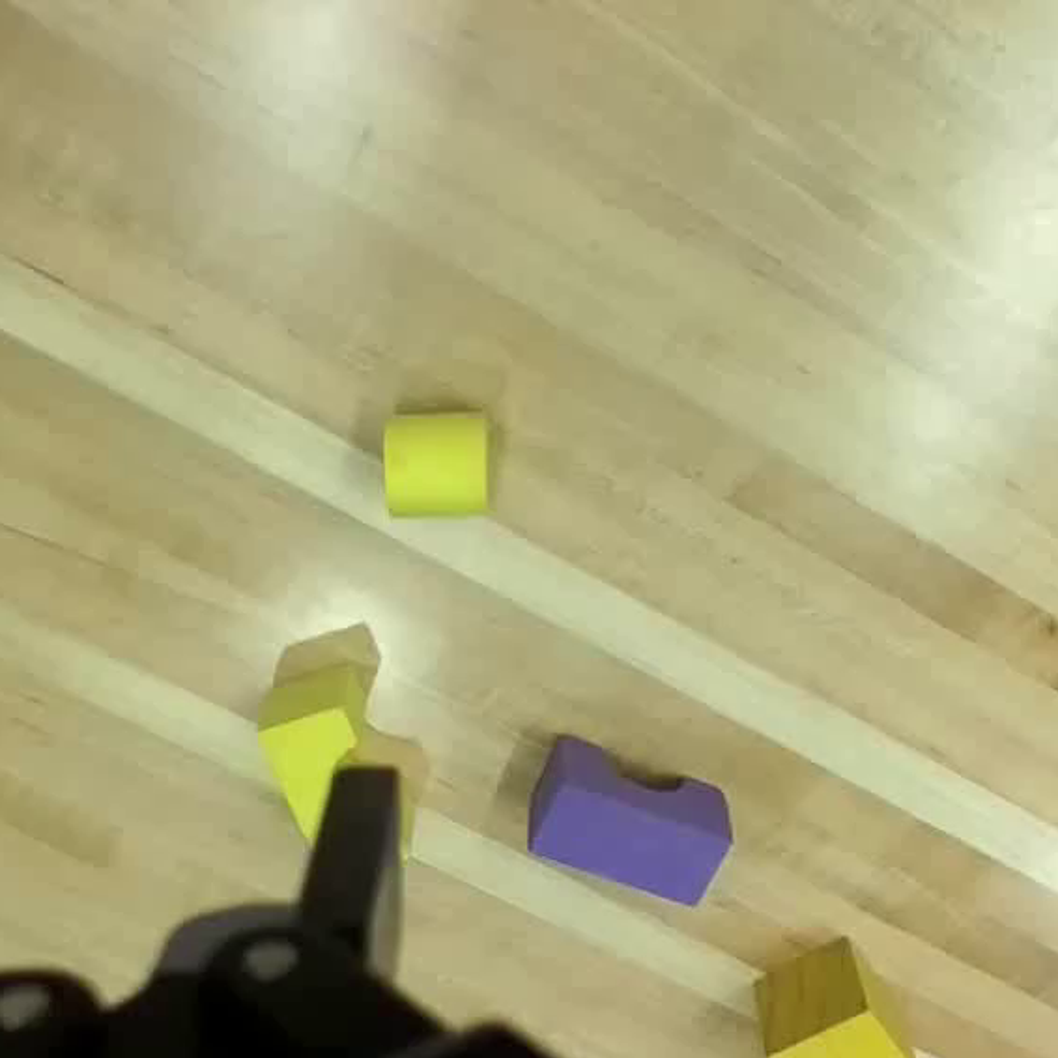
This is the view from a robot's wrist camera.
In the real world, how wide is the short yellow cylinder?
3.7 centimeters
How far from the camera would you say the short yellow cylinder is?
48.0 centimeters
distance from camera to the arch-shaped block?
54.9 centimeters
